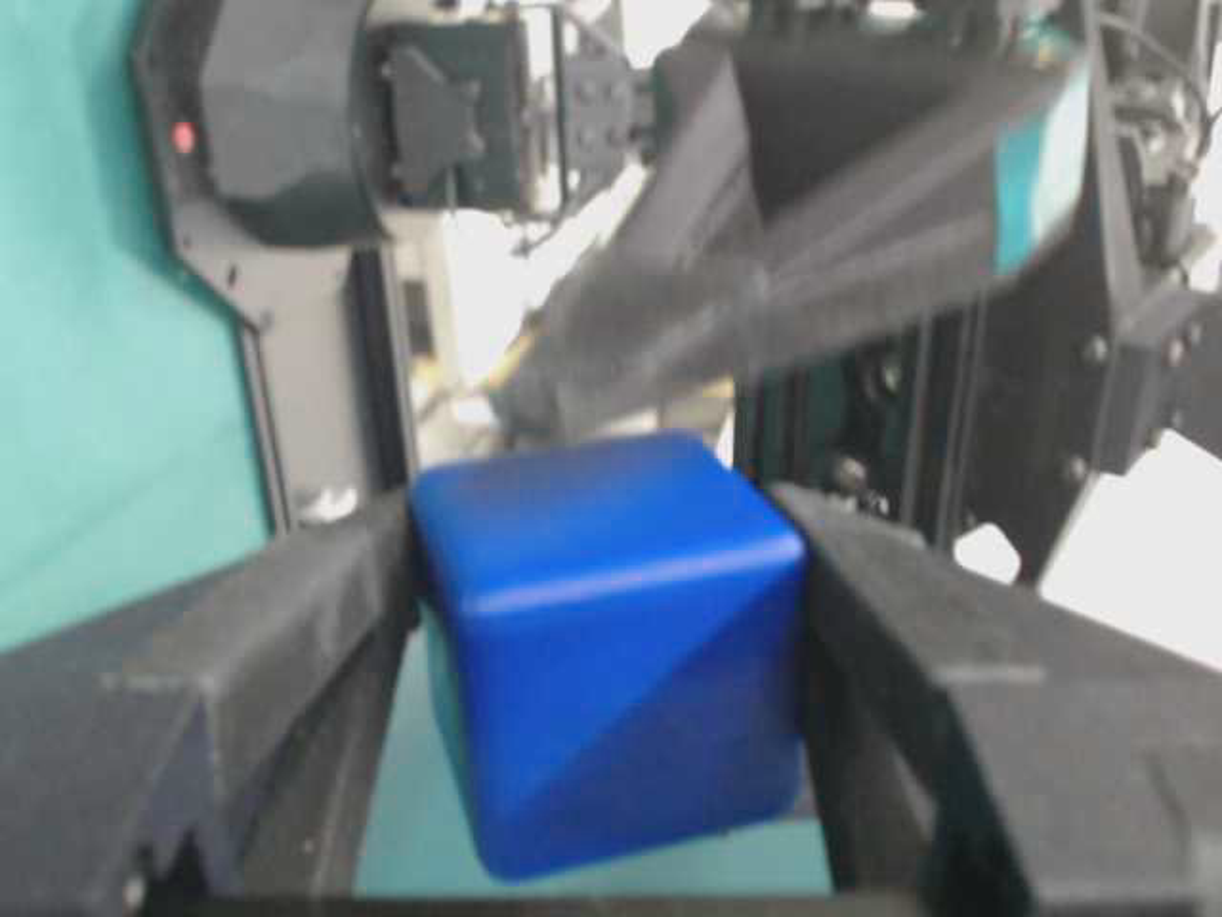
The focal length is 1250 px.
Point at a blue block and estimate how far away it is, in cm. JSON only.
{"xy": [617, 581], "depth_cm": 12.6}
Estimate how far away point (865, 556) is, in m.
0.124
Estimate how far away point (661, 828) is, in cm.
14.0
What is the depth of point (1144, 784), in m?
0.079
